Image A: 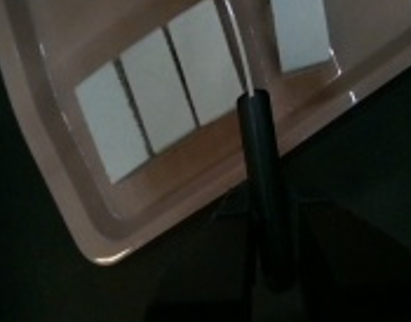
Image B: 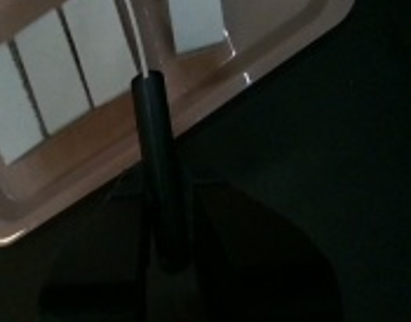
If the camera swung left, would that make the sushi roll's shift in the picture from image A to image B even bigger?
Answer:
No
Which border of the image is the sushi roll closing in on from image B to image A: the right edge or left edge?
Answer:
Right edge
